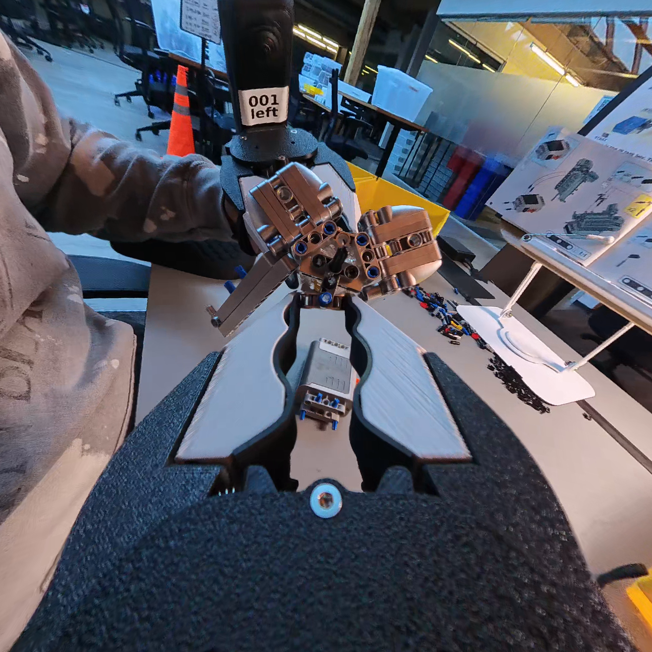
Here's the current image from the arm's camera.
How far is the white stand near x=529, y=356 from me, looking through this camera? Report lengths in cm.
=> roughly 47.4 centimeters
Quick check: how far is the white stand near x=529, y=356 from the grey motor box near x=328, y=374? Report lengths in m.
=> roughly 0.404 meters
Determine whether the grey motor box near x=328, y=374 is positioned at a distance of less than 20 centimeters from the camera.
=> nope
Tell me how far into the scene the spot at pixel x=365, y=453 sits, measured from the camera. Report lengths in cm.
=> roughly 7.5 centimeters
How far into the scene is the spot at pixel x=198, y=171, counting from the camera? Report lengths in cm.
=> roughly 29.4 centimeters
